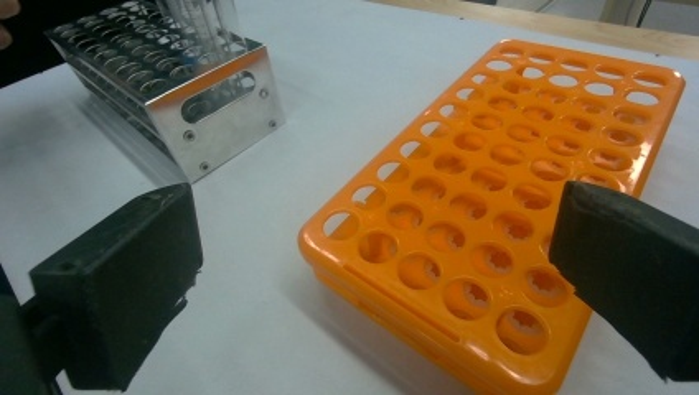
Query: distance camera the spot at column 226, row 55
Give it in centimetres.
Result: 27.0 cm or so.
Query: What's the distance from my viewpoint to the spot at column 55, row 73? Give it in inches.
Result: It's about 18.1 in away.
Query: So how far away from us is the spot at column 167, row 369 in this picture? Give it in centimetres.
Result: About 18.8 cm from the camera.
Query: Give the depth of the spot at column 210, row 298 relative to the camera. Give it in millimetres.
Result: The spot at column 210, row 298 sits about 214 mm away.
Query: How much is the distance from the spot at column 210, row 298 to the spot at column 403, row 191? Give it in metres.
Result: About 0.131 m apart.
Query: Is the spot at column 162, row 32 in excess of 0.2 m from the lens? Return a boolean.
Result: true
